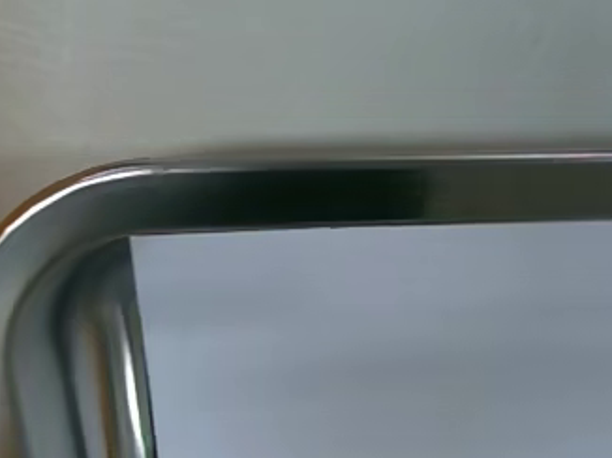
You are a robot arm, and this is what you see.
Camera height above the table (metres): 0.149
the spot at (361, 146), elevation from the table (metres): 0.000
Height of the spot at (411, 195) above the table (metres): 0.030
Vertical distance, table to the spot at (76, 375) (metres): 0.016
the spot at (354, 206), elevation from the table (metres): 0.030
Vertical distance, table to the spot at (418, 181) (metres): 0.030
